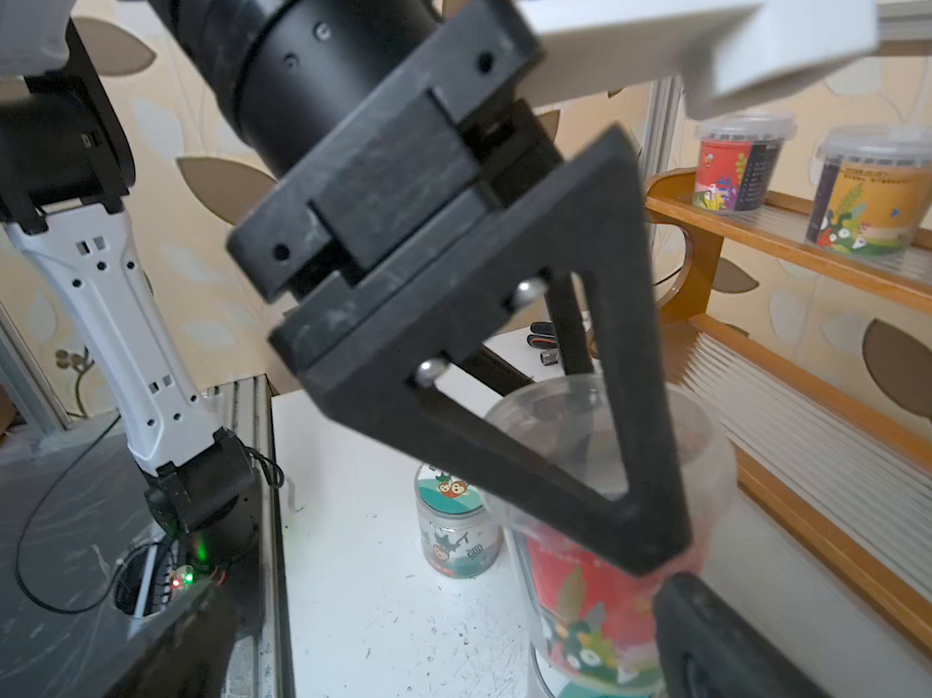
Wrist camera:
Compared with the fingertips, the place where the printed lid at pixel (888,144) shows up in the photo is higher.
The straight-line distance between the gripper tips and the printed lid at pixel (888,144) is 13.7 inches.
